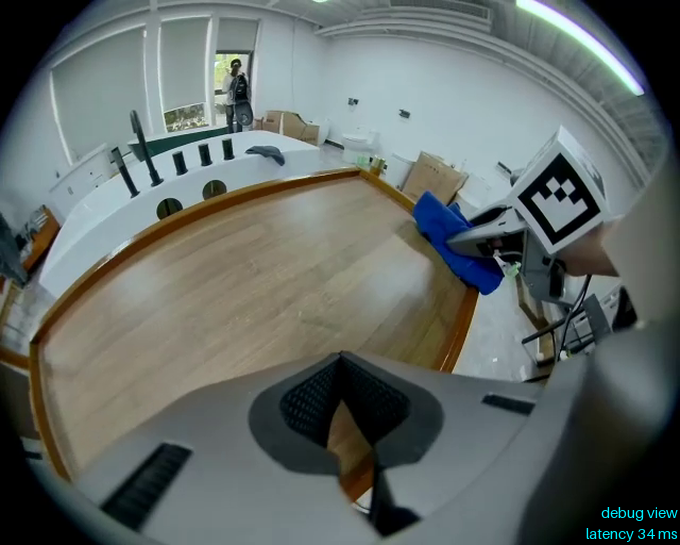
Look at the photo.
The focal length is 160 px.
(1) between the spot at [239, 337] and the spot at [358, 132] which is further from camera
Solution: The spot at [358, 132].
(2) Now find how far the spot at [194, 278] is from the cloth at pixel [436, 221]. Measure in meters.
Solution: 0.285 m.
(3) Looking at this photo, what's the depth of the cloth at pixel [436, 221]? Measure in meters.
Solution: 0.196 m.
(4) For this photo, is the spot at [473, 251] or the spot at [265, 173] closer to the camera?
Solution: The spot at [473, 251].
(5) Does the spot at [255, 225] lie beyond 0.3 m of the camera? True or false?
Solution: False.
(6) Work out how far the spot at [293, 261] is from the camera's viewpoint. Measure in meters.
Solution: 0.151 m.
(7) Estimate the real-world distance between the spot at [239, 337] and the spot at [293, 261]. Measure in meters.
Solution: 0.082 m.
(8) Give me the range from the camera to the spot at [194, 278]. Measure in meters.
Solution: 0.114 m.
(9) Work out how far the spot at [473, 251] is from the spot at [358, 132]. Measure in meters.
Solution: 3.316 m.
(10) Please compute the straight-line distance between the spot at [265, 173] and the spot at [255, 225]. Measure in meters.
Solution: 0.687 m.
